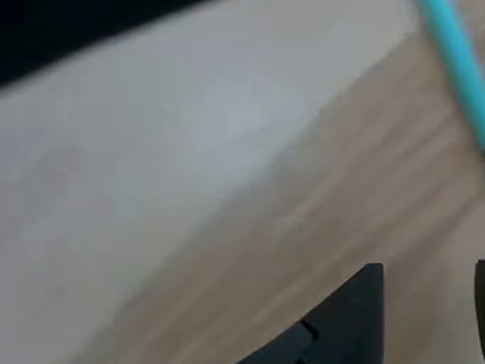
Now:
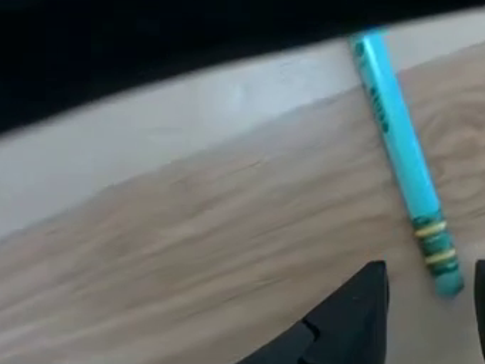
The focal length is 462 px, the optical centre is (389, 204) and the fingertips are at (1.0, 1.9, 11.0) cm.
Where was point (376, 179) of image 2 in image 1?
[443, 114]
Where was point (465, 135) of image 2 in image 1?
out of view
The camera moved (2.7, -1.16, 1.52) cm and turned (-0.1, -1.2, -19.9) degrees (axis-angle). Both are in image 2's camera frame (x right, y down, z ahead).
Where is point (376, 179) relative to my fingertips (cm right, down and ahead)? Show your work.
Same point in image 1: (443, 114)
Lens distortion: small
With the camera's turn undone = (443, 114) rotated by (0.1, 1.2, 19.9) degrees = (480, 138)
Parallax in x = 480 - 376 = 104 px
Pixels from centre = 480 - 389 = 91 px
Depth = (focal length × move right - pixels from centre × move ahead) / parallax = (462 × 2.7 - 91 × 1.52) / 104 = (1247.4 - 138.32) / 104 = 1109.08 / 104 = 10.7 cm
Right of the camera = (x - centre x) × depth / focal length = (376 - 389) × 10.7 / 462 = -0.3 cm
Down from the camera = (y - centre y) × depth / focal length = (179 - 204) × 10.7 / 462 = -0.6 cm
Offset = (right, down, depth) - fingertips = (-0.3, -0.6, 10.7) - (1.0, 1.9, 11.0) = (-1.3, -2.5, -0.3) cm
Is that point where the fingertips would close? no
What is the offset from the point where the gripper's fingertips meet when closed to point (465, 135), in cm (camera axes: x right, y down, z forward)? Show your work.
Same point in image 1: out of view, so can't triangulate
Estimated depth ≈ 11.2 cm
Right of the camera = (x - centre x) × depth / focal length = (465 - 389) × 11.2 / 462 = 1.8 cm
Down from the camera = (y - centre y) × depth / focal length = (135 - 204) × 11.2 / 462 = -1.7 cm
Offset = (right, down, depth) - fingertips = (1.8, -1.7, 11.2) - (1.0, 1.9, 11.0) = (0.8, -3.6, 0.2) cm
Is that point where the fingertips would close? no
